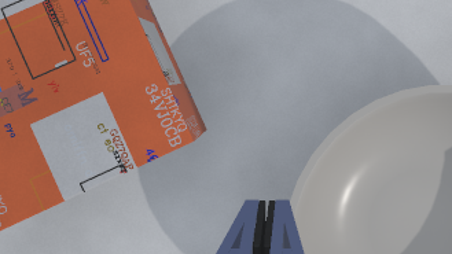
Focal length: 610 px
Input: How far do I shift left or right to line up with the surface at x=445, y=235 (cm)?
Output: Right by 7.3 cm
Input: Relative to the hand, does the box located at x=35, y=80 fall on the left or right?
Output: Left
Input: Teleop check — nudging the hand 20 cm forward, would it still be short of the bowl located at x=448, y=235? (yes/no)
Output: No
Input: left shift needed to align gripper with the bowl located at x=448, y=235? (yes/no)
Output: No
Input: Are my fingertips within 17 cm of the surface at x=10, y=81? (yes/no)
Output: Yes
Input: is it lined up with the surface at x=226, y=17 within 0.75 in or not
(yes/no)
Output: No
